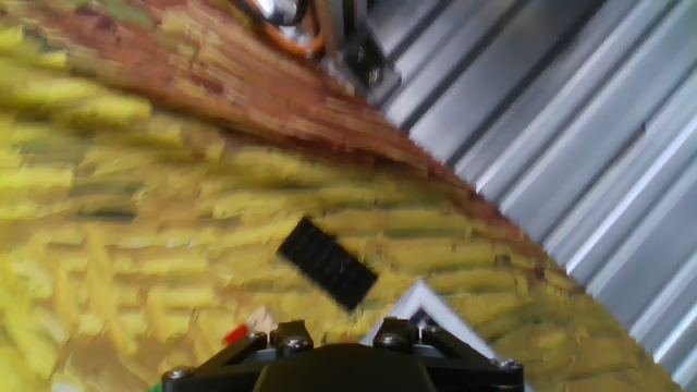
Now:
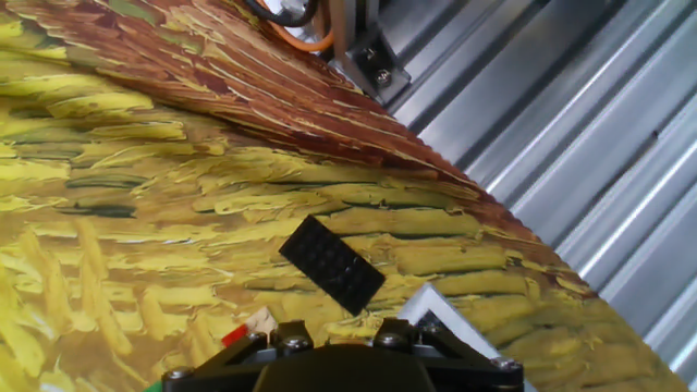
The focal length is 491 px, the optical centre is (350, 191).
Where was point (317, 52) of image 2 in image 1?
[309, 52]
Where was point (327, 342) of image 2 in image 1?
[324, 341]
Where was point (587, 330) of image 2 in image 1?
[574, 324]
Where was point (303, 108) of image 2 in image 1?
[297, 111]
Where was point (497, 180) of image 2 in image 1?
[488, 176]
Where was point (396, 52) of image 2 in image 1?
[387, 49]
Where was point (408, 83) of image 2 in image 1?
[400, 80]
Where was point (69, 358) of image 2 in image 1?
[78, 358]
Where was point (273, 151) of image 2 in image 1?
[269, 156]
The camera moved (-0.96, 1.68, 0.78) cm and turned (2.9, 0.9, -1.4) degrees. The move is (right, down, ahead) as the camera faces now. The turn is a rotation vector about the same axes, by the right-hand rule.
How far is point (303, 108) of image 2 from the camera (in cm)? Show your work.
In image 1: (297, 111)
Lens distortion: small
With the camera's turn undone = (297, 111) rotated by (-2.9, -0.9, 1.4) degrees = (291, 135)
Parallax in y = 135 - 108 = 27 px
Pixels from centre = 135 - 191 = -56 px
Depth = (focal length * move down - pixels from centre * move ahead) / parallax = (491 * 1.68 - (-56) * 0.78) / 27 = (824.88 - (-43.68)) / 27 = 868.56 / 27 = 32.2 cm
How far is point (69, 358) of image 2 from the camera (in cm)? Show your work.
In image 1: (78, 358)
Lens distortion: small
With the camera's turn undone = (78, 358) rotated by (-2.9, -0.9, 1.4) degrees = (58, 381)
Parallax in y = 381 - 358 = 23 px
Pixels from centre = 381 - 191 = 190 px
Depth = (focal length * move down - pixels from centre * move ahead) / parallax = (491 * 1.68 - 190 * 0.78) / 23 = (824.88 - 148.2) / 23 = 676.68 / 23 = 29.4 cm
